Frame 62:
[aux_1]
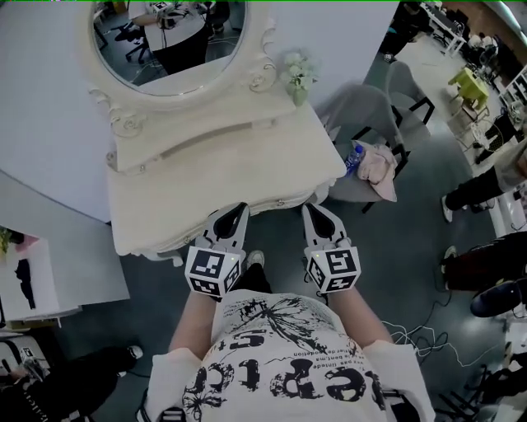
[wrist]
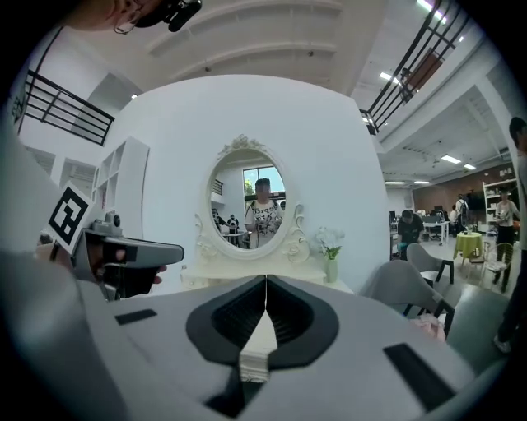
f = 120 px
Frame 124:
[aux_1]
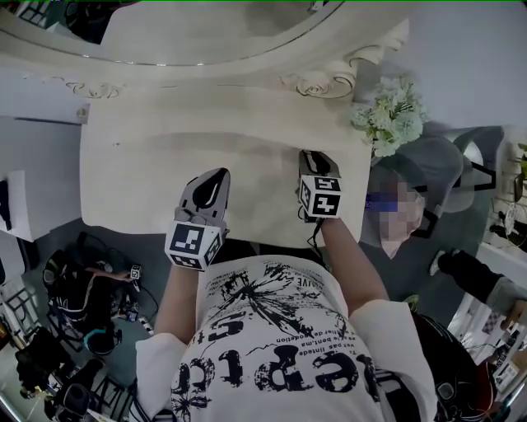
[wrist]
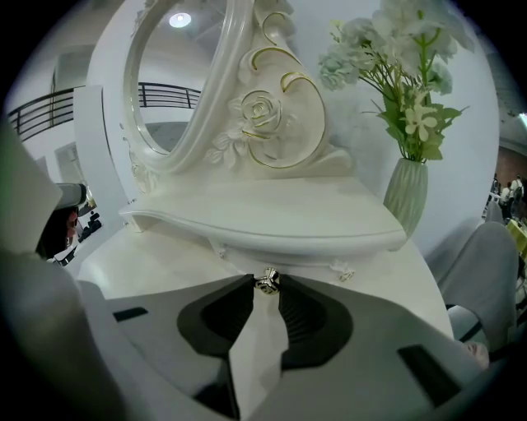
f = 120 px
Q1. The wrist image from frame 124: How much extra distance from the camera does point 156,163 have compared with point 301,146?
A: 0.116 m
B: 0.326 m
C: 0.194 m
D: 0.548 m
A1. A

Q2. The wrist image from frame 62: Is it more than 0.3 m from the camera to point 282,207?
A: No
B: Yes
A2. B

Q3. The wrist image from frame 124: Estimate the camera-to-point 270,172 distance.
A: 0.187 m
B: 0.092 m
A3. A

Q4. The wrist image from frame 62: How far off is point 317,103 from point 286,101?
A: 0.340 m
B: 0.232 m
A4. B

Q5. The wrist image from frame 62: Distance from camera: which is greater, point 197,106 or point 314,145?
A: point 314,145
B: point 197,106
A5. B

